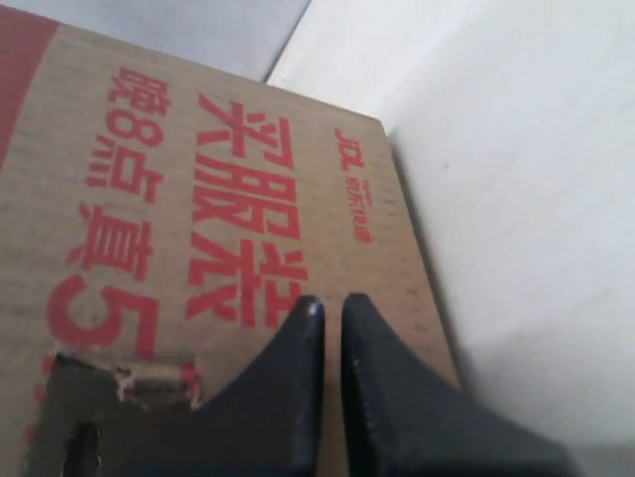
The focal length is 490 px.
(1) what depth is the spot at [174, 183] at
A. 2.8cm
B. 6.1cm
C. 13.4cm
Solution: C
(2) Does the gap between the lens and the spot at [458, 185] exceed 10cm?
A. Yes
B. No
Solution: A
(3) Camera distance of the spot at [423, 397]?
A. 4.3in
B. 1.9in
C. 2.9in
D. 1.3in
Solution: C
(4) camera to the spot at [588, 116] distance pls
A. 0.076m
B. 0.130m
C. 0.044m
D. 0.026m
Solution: B
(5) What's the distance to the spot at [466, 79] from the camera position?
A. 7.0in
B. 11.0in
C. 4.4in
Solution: A
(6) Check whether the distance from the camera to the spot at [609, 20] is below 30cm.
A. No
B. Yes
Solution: B
